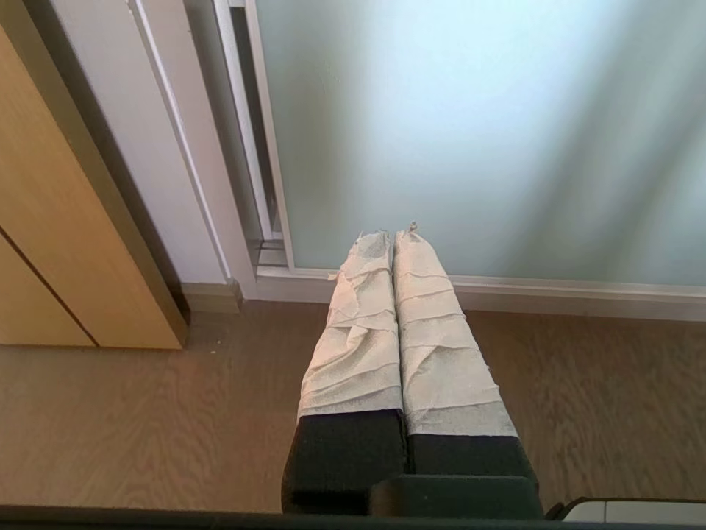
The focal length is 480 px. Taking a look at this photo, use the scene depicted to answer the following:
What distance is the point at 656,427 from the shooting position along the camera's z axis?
76.6 centimetres

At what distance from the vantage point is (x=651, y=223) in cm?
73.1

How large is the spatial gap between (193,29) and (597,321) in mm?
806

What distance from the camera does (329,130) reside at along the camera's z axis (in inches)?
24.50

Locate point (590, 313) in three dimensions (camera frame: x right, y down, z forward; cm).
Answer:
(43.5, 8.8, 88.8)

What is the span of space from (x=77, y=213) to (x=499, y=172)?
53.1cm

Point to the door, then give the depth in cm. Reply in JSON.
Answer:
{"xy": [530, 132], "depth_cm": 61.5}

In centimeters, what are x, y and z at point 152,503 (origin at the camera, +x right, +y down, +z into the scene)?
(-28.8, 34.3, 67.5)

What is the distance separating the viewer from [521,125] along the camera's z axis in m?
0.61

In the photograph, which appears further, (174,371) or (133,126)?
(174,371)

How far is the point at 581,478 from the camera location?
0.72 m

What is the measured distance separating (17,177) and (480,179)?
0.56m

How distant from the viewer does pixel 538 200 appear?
70.6cm

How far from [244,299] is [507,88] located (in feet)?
1.85

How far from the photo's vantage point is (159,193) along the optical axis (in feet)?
2.12

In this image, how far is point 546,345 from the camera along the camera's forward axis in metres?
0.85

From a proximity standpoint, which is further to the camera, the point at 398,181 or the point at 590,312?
the point at 590,312

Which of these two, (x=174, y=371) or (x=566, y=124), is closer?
(x=566, y=124)
